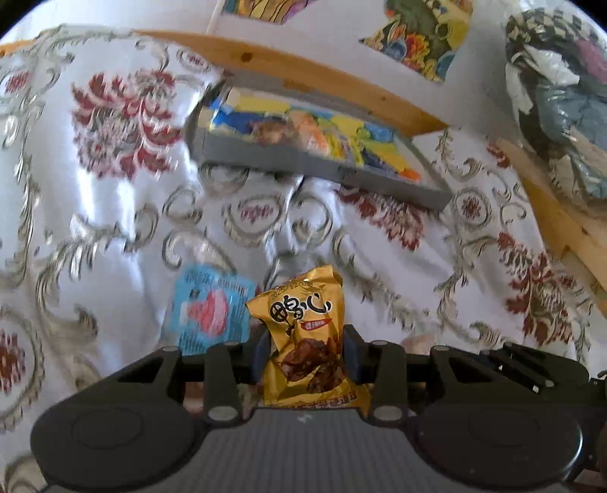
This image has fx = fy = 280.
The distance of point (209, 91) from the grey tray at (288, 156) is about 192 mm.
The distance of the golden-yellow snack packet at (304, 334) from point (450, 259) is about 266 mm.
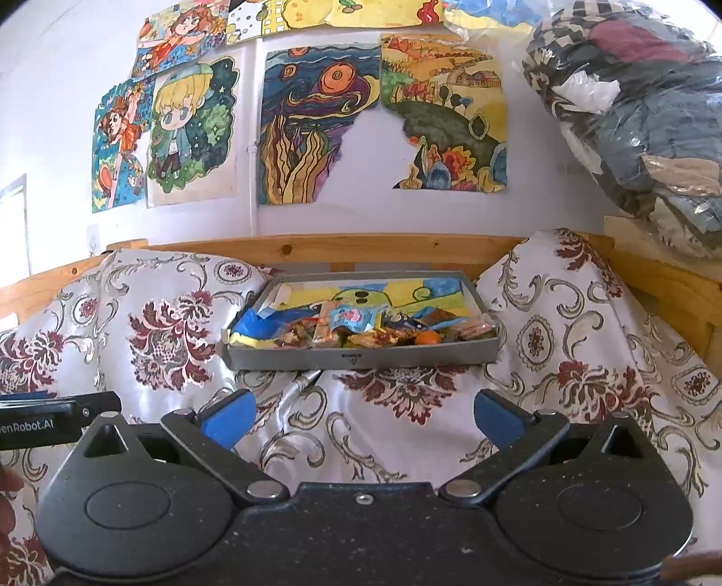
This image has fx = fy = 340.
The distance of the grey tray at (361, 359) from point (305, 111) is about 533 mm.
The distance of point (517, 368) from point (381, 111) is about 547 mm.
